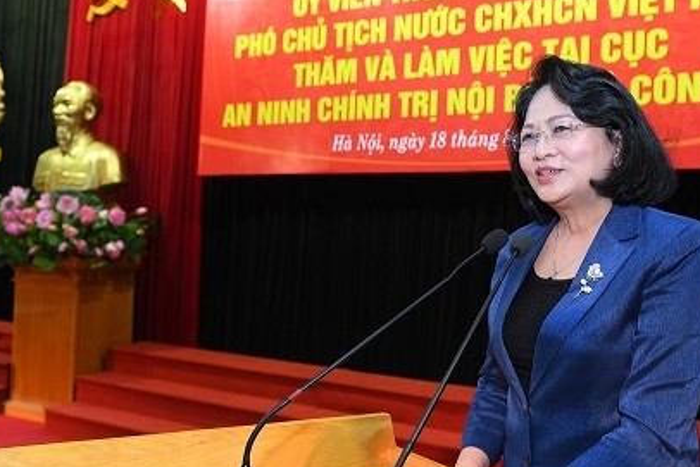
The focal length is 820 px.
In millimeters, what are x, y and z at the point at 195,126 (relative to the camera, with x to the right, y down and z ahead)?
(-906, -634, 4917)

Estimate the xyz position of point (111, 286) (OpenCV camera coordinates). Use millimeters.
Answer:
(-1307, 293, 4632)

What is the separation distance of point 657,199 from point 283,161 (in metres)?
3.03

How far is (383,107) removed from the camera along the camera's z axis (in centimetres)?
382

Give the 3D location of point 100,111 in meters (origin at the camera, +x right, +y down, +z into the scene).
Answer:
(-1.53, -0.76, 5.17)

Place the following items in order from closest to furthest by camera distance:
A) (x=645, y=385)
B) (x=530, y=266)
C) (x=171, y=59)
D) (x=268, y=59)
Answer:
(x=645, y=385)
(x=530, y=266)
(x=268, y=59)
(x=171, y=59)

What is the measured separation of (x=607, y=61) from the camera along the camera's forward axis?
10.3 ft

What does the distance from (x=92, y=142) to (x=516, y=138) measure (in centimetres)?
392

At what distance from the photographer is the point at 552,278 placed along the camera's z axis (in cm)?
131

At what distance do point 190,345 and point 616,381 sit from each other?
3968 millimetres

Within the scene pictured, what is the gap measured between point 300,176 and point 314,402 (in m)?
1.31

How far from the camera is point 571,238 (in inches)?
52.5

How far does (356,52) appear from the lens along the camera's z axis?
394cm

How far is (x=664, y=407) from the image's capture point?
106 centimetres

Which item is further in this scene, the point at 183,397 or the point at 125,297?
the point at 125,297

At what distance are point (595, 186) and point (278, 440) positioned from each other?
0.61 m

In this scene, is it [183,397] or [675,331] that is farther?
[183,397]

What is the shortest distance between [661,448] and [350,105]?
120 inches

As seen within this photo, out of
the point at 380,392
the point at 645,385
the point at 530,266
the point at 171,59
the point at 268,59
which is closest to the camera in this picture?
the point at 645,385

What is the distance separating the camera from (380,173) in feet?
12.7

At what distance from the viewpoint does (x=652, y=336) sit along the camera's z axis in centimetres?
109

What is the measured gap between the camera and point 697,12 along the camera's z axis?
114 inches
